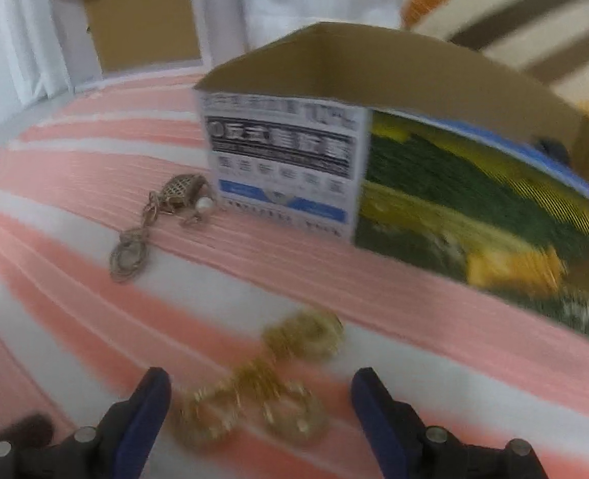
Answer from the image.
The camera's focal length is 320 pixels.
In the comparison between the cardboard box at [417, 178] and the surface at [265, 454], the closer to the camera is the surface at [265, 454].
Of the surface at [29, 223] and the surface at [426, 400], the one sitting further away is the surface at [29, 223].
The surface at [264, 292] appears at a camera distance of 0.149 metres.
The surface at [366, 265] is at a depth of 0.160 metres.
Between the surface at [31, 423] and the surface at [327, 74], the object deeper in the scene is the surface at [327, 74].
